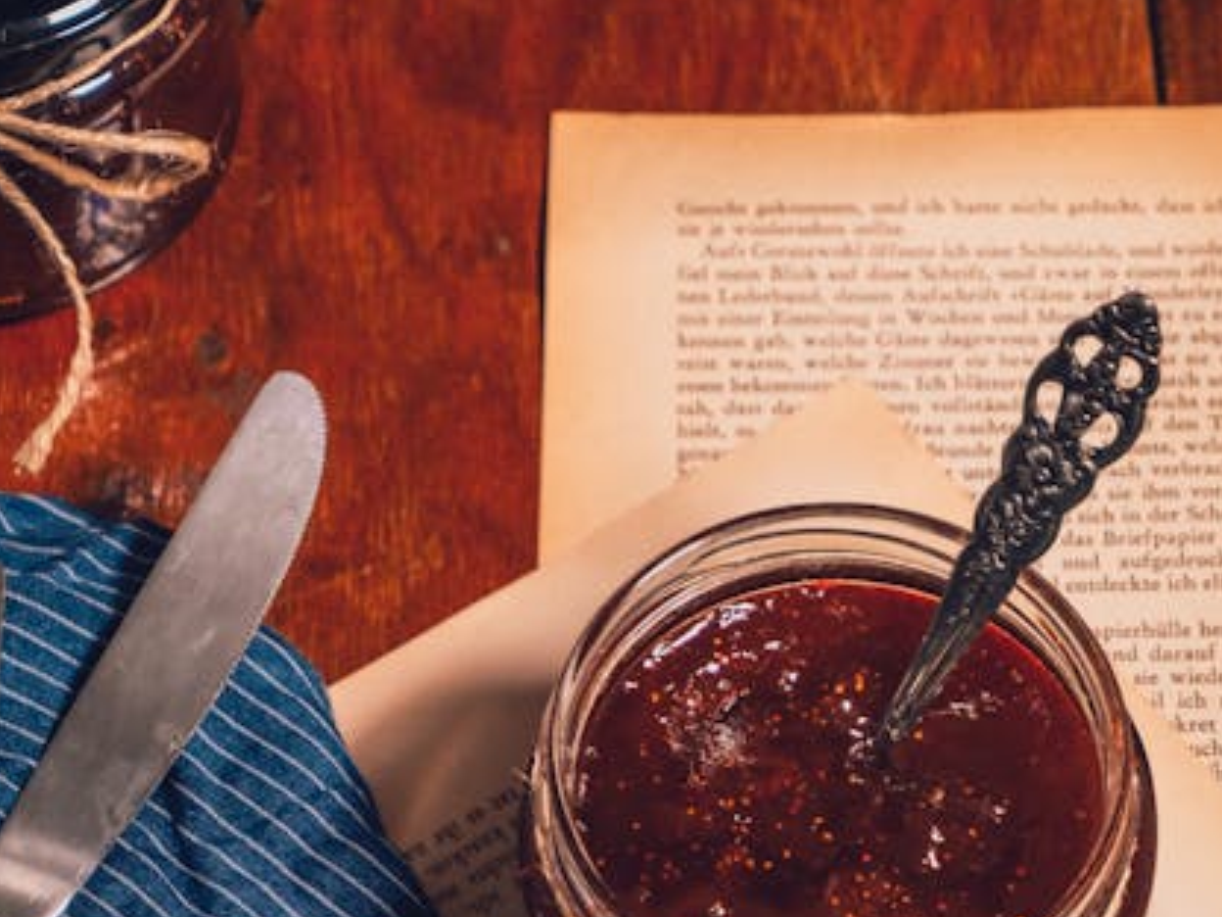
The ornate silver spoon @ (x=1041, y=480) sits 21.3 inches from the camera.
The camera sees the serrated knife @ (x=151, y=683) at a depth of 23.8 inches.
